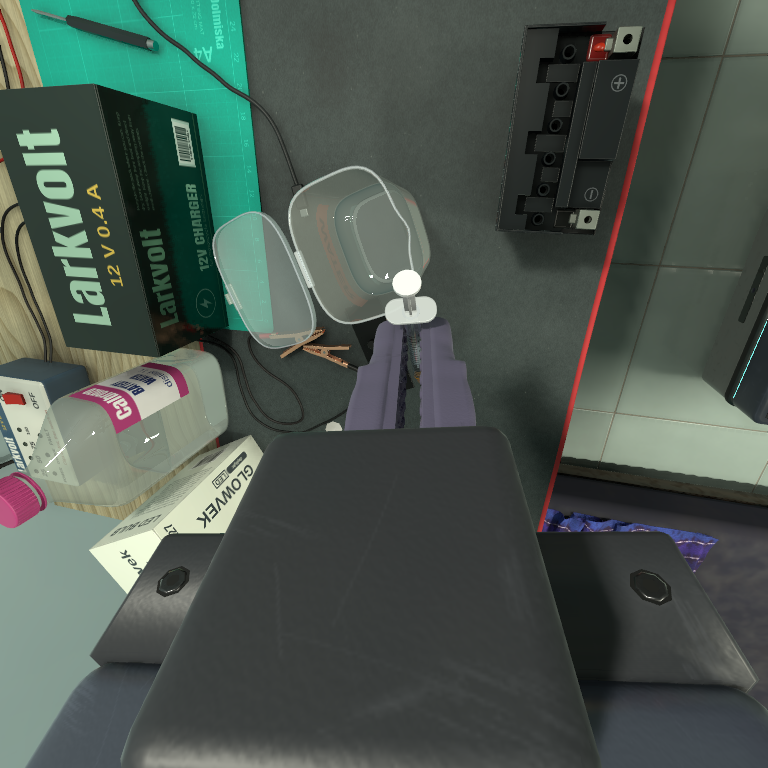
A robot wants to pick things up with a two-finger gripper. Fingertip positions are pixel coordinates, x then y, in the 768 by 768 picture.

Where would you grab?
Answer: [[490, 143], [627, 145]]

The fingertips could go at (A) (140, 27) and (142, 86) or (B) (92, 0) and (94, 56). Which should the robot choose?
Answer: B

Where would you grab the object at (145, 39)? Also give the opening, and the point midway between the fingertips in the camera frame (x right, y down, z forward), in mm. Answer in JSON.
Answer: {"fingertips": [[97, 6], [99, 53]], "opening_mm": 32, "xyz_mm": [-245, -304, 344]}

